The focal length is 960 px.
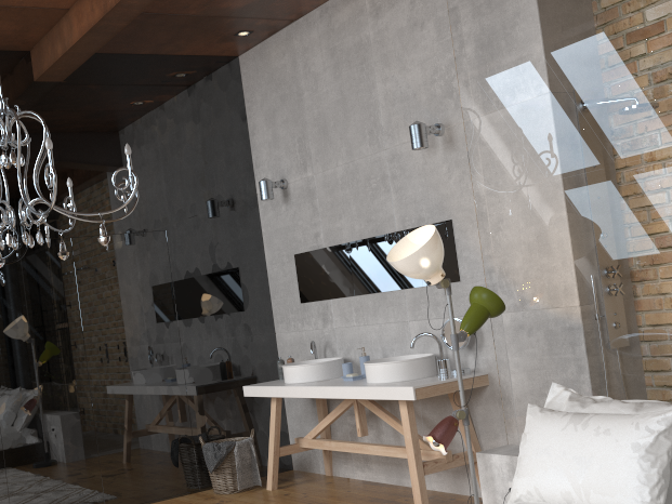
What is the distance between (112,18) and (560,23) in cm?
278

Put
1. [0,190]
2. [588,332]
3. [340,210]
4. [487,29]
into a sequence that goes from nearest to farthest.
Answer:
1. [588,332]
2. [487,29]
3. [0,190]
4. [340,210]

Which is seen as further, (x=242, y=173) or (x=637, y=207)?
(x=242, y=173)

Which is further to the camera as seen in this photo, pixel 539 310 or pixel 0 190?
pixel 0 190

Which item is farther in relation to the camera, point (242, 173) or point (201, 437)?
point (242, 173)

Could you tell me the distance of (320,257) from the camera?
703cm

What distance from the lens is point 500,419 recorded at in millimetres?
5617

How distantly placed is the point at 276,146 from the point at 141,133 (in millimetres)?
1034

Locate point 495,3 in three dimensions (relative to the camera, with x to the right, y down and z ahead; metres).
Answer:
(0.73, -1.15, 4.51)

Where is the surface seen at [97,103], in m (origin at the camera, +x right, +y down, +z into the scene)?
(-1.76, -1.10, 7.08)

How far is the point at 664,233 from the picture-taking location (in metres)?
3.85

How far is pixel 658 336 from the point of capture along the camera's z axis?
3.91 meters

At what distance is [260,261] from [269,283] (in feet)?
0.65

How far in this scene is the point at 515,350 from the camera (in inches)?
180

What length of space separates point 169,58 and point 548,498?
197 inches

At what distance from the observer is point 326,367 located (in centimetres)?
658

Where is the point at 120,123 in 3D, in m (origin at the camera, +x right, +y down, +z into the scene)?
(-1.61, -0.96, 7.16)

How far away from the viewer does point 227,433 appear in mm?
7341

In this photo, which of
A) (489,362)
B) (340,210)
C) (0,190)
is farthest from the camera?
(340,210)

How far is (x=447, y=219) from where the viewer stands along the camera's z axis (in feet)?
19.2

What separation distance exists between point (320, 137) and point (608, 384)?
3357 mm

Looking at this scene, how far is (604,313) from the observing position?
413 cm

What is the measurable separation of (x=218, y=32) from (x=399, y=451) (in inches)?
130
